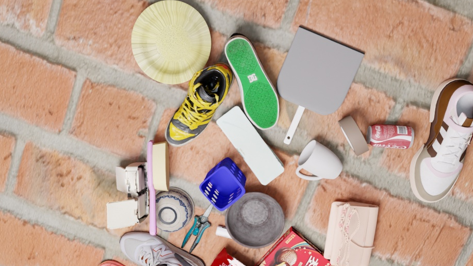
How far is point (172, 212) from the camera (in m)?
1.17
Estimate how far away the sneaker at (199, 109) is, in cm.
109.3
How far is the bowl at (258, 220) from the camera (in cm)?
117.6
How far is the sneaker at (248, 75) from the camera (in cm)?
109.7
